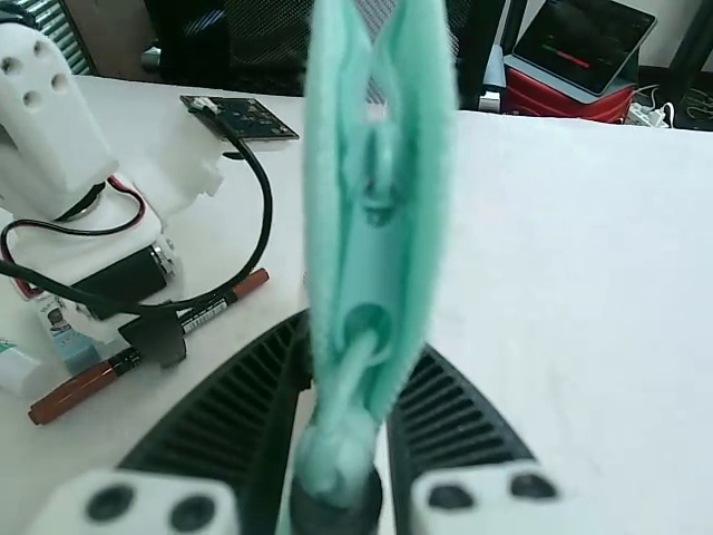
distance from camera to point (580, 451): 25.2 centimeters.
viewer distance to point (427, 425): 9.7 centimeters.
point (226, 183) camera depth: 38.5 centimeters.
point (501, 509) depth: 7.4 centimeters.
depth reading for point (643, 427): 26.3 centimeters.
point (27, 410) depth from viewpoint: 24.8 centimeters.
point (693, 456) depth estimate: 25.4 centimeters.
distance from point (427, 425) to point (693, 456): 22.9 centimeters.
